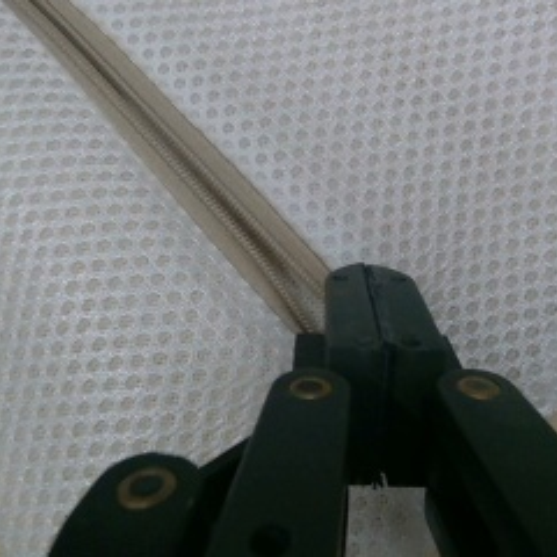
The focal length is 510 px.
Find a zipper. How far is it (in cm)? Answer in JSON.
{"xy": [214, 175], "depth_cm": 10.3}
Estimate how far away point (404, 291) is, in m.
0.09
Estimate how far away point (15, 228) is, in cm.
10.3
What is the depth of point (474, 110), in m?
0.10
